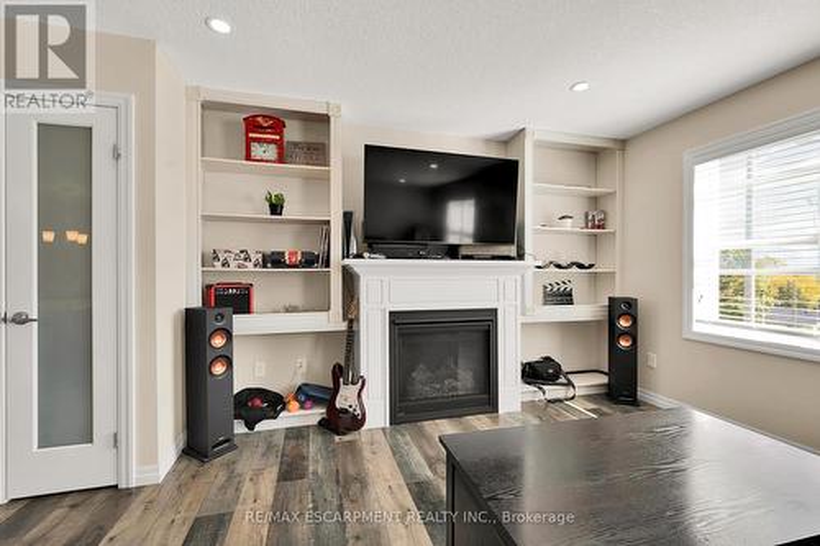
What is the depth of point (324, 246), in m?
2.859
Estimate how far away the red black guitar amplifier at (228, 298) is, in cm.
268.6
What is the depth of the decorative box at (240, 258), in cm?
274.0
